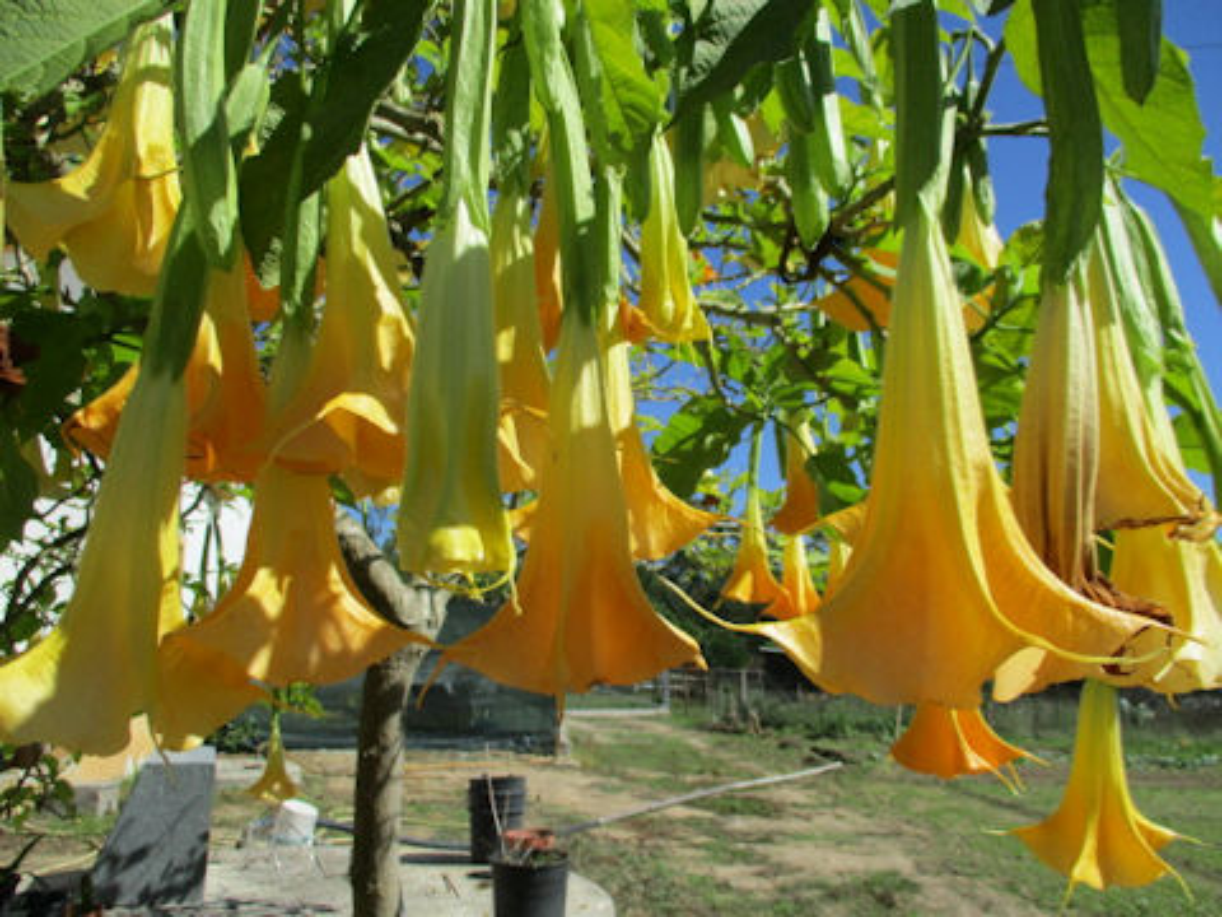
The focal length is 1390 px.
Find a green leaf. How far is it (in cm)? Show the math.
Position in the image: (696, 441)
Edges: (663, 482), (726, 408)
Span in pixels = √((726 − 663)² + (482 − 408)²) = 97 px
Real span ≈ 8.0 cm
Depth = focal length × real span ÷ span in pixels = 1390 × 8.0 ÷ 97 = 114.6 cm
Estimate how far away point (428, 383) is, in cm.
80.3
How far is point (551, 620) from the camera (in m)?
0.818
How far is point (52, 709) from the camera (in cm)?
80.4
